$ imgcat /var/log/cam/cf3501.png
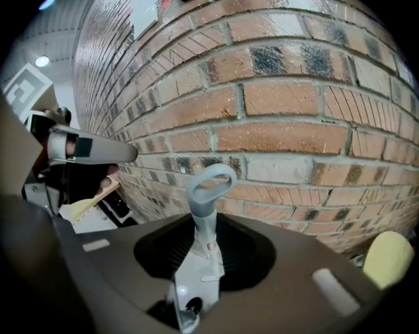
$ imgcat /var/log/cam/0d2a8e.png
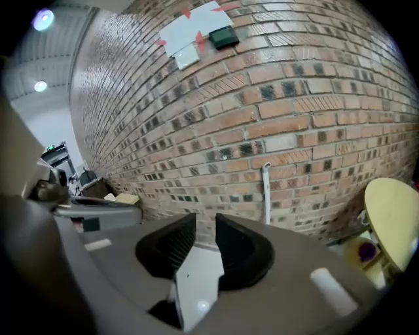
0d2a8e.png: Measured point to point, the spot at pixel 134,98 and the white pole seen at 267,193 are 83.3 cm apart.
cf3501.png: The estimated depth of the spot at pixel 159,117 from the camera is 21.0 cm.
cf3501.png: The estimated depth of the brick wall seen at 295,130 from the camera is 11.7 cm.
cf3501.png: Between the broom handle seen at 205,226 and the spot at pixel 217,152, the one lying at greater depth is the spot at pixel 217,152.
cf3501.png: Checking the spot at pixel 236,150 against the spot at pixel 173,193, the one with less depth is the spot at pixel 236,150.
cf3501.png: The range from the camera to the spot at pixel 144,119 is 23.6 cm.
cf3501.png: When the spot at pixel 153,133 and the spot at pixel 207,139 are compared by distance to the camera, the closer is the spot at pixel 207,139.
